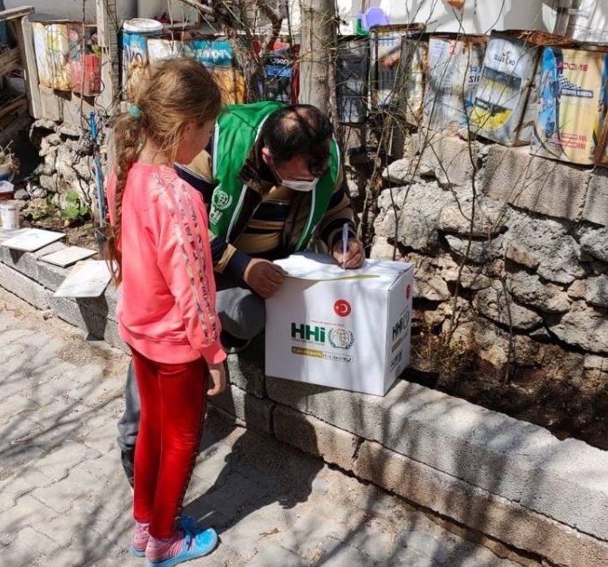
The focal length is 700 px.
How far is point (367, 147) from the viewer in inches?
171

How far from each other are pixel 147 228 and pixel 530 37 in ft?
7.39

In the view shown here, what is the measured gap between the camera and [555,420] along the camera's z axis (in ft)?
10.3

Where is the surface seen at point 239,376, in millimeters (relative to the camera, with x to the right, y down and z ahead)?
(-305, 440, 3318)

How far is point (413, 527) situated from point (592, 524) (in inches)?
28.5

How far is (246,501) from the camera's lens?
2990 mm

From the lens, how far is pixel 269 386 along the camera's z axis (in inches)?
125

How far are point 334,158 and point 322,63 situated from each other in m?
0.97

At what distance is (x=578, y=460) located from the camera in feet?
8.01

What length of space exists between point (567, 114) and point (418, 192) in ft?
3.15

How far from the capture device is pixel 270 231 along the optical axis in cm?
304

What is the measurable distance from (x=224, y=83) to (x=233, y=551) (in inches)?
125

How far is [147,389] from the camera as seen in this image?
8.04 ft

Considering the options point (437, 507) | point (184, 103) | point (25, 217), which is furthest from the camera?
point (25, 217)

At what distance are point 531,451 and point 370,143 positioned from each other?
2.37 m

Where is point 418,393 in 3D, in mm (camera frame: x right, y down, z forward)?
(470, 453, 2885)

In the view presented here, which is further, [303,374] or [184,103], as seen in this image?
[303,374]

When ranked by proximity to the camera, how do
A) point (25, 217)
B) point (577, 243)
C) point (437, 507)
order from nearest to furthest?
point (437, 507) → point (577, 243) → point (25, 217)

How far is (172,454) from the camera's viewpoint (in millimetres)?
2465

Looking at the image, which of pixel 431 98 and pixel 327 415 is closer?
pixel 327 415

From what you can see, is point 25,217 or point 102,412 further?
point 25,217

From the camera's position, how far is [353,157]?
172 inches

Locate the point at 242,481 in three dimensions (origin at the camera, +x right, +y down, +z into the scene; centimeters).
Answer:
(-27, 88, 311)
